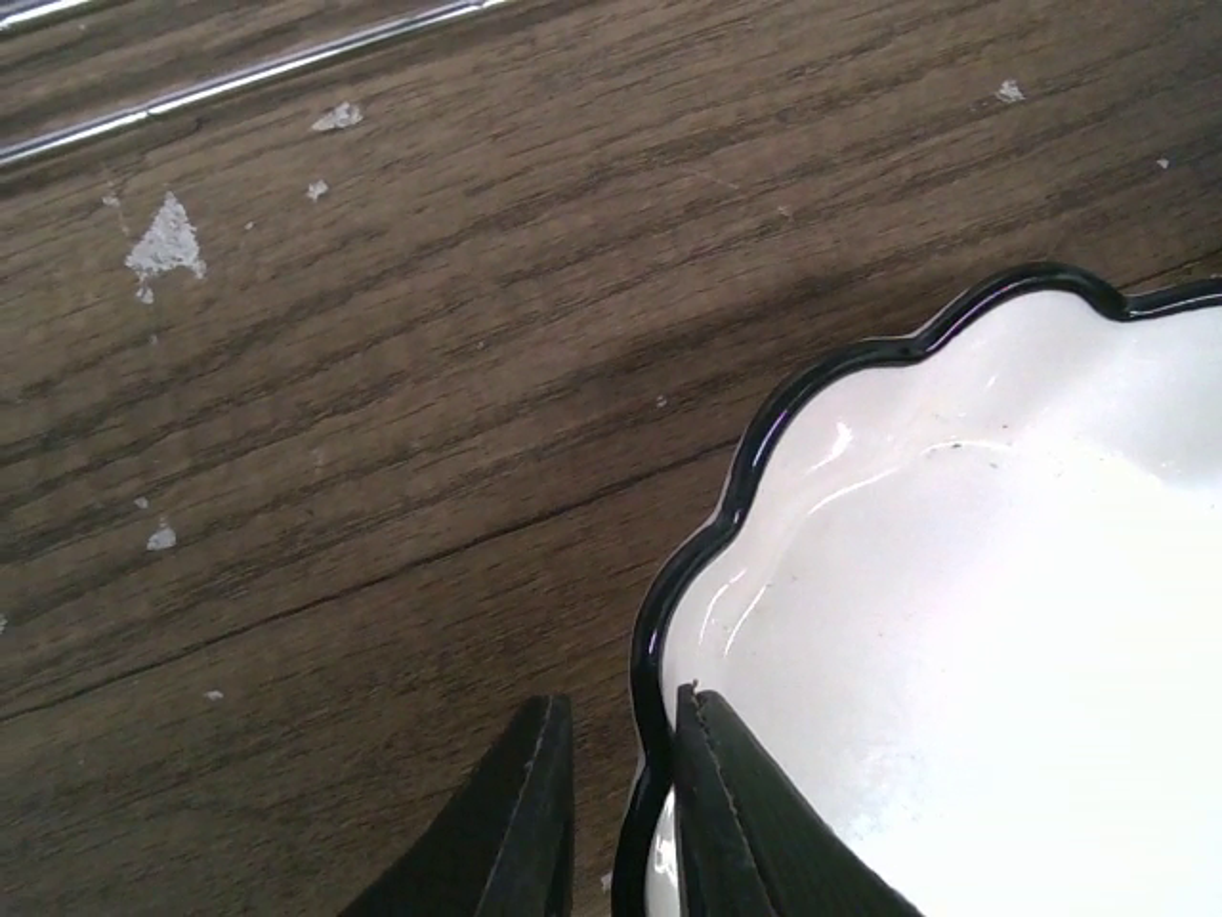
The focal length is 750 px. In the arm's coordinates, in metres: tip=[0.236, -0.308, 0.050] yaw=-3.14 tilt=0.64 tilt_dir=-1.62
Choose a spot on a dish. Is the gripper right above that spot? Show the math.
Dish: pixel (948, 587)
Going straight down, the gripper lands at: (614, 703)
Offset right in the image: about 0.060 m
Offset up in the image: about 0.020 m
Image right, in the arm's axes = (cos(yaw), sin(yaw)) = (cos(-3.14), sin(-3.14)) = (-1.000, -0.002)
Image up, in the arm's axes = (-sin(yaw), cos(yaw)) = (0.002, -1.000)
Move = offset right * image right + offset up * image up = 0.060 * (-1.000, -0.002) + 0.020 * (0.002, -1.000) = (-0.060, -0.020) m
Target = tip + move = (0.236, -0.308) + (-0.060, -0.020) = (0.176, -0.328) m
Length of the move = sqrt((-0.060)^2 + (-0.020)^2) = 0.063 m
Lined up (within 0.02 m)? 0.063 >= 0.02, so no
